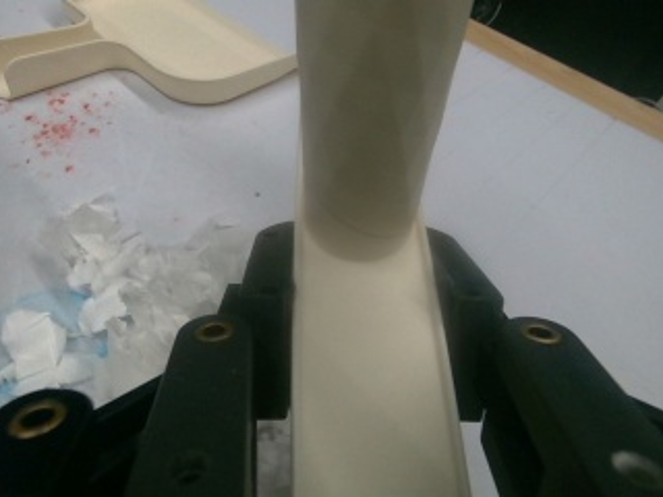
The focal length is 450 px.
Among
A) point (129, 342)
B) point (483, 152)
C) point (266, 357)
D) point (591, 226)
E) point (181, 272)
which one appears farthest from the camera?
point (483, 152)

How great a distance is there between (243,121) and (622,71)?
63.19 inches

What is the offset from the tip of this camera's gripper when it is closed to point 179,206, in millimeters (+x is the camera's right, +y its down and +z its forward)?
(-81, -28, 109)

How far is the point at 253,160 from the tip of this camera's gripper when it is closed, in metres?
0.159

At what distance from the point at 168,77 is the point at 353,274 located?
8.85 inches

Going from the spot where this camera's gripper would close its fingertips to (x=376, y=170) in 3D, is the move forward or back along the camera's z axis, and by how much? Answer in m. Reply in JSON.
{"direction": "back", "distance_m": 0.029}

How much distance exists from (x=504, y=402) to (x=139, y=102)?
26.9 centimetres

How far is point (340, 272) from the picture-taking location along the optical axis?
0.091m

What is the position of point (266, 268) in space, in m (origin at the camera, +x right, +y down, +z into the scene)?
(-0.013, 0.004, 0.089)

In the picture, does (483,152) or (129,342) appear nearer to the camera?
(129,342)

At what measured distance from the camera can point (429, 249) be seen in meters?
0.097

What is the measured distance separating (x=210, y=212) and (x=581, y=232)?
207 mm

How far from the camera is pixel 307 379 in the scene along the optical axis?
76 mm

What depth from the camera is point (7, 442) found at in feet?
0.172

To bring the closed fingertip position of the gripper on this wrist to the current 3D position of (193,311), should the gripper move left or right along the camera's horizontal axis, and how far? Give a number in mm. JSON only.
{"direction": "left", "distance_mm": 62}

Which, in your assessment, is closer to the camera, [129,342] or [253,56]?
[129,342]

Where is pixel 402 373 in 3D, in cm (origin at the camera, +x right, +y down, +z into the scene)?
(1.2, 2.1, 7.7)

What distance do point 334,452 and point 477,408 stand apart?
2.9 cm

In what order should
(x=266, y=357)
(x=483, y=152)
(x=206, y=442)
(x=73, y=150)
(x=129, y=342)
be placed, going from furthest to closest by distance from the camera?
(x=483, y=152) → (x=73, y=150) → (x=129, y=342) → (x=266, y=357) → (x=206, y=442)

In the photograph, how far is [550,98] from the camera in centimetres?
36.0

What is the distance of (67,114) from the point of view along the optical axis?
0.251m

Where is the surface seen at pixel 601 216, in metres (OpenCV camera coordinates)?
(0.162, -0.019, 0.276)

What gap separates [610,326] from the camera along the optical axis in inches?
8.74

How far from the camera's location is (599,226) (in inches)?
10.58

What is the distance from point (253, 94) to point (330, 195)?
0.754 ft

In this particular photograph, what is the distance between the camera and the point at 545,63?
1.451ft

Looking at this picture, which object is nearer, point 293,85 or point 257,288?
point 257,288
